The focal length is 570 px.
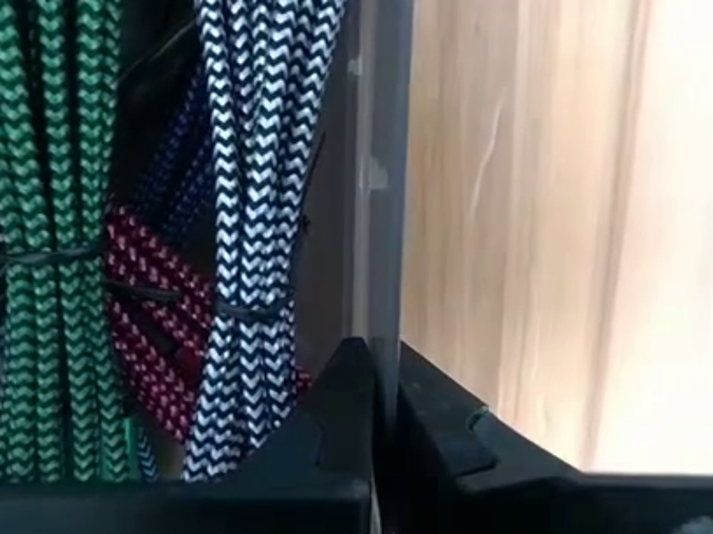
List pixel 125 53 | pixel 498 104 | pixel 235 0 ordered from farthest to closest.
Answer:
pixel 498 104
pixel 125 53
pixel 235 0

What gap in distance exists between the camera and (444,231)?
5.09 inches

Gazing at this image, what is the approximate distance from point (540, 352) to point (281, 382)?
69 millimetres

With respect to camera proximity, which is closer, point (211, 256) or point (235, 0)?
point (235, 0)

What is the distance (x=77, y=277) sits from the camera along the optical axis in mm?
93

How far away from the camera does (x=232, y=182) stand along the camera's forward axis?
86mm

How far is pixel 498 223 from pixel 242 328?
2.59 inches

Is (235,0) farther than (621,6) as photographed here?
No

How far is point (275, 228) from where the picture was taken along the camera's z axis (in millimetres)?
89

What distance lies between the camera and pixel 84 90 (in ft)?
0.289

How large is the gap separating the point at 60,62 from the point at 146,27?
0.87 inches

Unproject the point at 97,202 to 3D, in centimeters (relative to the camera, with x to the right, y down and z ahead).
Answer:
(-4.4, -1.1, 9.3)

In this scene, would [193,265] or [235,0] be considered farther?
[193,265]

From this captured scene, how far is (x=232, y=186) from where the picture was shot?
0.281 ft

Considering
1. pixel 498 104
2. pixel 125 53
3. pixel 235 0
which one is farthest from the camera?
pixel 498 104

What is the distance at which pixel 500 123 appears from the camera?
0.406 ft

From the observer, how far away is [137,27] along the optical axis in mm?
102

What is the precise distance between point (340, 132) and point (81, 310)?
2.33 inches

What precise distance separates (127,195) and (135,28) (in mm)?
31

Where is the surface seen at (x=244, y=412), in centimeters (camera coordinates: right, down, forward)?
(-1.9, 2.4, 9.2)

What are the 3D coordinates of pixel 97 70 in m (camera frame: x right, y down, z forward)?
(-0.042, -0.031, 0.088)

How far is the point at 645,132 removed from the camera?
0.123 meters

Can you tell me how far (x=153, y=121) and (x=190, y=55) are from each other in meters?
0.014
